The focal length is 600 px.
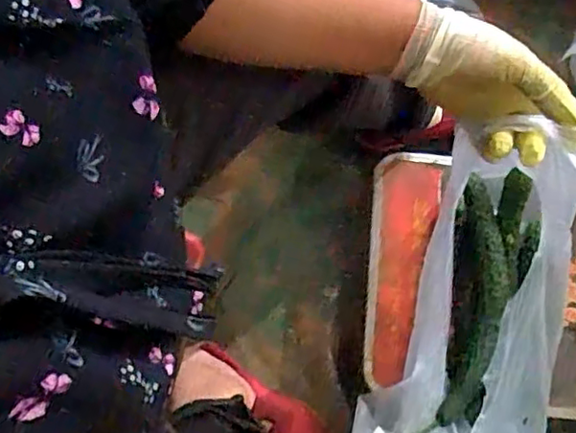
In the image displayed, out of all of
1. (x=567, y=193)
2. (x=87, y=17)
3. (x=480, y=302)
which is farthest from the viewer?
(x=480, y=302)

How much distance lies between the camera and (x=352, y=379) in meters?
0.81

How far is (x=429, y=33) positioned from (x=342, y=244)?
446mm

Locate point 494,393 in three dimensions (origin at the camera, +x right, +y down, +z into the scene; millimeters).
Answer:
(174, 146, 521)

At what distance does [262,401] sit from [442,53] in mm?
495

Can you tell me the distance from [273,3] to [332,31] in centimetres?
4.4

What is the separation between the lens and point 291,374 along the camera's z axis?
0.82 meters

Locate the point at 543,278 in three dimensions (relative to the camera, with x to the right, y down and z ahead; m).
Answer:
(0.226, 0.052, 0.531)

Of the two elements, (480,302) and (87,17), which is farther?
(480,302)

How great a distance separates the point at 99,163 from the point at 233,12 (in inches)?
7.95

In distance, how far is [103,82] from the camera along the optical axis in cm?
21.9

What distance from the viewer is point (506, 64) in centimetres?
39.2

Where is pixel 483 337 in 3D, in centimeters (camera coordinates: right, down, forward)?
(21.2, 12.8, 66.3)

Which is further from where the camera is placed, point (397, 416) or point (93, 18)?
point (397, 416)

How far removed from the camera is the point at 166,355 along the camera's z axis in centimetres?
25.3

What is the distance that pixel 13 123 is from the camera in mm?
189

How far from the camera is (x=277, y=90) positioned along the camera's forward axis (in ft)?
1.45

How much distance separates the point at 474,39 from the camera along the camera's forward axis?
39.4cm

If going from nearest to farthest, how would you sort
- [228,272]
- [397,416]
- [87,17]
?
1. [87,17]
2. [397,416]
3. [228,272]

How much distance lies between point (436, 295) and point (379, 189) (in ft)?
0.70

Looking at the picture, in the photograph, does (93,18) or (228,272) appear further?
(228,272)

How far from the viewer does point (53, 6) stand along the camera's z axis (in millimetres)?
201

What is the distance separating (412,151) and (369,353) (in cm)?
25.3
